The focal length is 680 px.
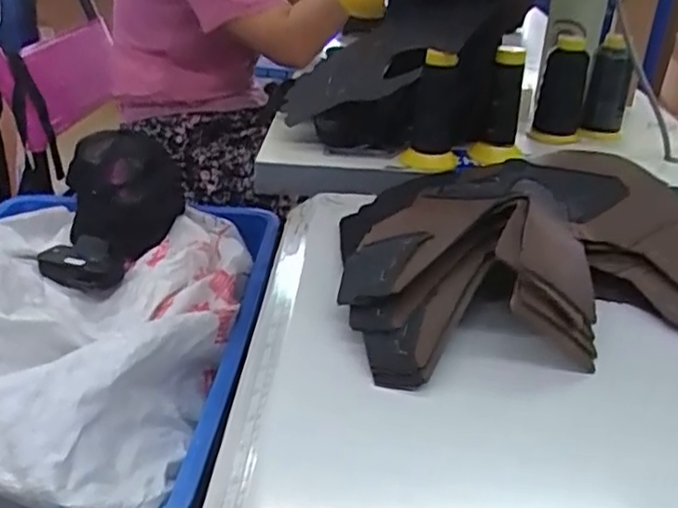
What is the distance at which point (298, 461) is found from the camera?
1.566ft

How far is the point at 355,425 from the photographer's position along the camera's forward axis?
0.457 meters

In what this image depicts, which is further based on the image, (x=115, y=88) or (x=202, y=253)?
(x=115, y=88)

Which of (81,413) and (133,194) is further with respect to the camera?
(133,194)

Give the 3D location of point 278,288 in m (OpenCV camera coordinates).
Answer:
(-0.050, 0.029, 0.572)

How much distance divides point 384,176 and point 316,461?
31.2cm

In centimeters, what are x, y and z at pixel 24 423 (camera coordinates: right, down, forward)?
(-23.5, 12.7, 51.2)

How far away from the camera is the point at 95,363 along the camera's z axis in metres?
0.573

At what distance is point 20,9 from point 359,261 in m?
2.347

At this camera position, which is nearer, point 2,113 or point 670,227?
point 670,227

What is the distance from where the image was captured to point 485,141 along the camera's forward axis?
2.421 ft

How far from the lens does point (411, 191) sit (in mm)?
648

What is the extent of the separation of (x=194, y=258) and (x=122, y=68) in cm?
50.3

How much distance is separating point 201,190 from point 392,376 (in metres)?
0.727

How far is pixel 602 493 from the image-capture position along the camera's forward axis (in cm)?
45.3

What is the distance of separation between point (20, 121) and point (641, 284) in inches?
37.36

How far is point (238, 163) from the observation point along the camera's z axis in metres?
1.107

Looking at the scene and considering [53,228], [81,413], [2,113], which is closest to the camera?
[81,413]

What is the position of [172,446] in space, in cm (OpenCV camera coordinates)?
(-14.9, 17.2, 61.3)

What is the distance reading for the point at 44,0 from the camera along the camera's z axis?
94.98 inches

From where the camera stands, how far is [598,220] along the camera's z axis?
56.5 cm

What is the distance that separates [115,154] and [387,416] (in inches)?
25.87

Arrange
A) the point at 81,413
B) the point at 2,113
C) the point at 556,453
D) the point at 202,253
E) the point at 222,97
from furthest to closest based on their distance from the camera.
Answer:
the point at 222,97, the point at 2,113, the point at 202,253, the point at 81,413, the point at 556,453
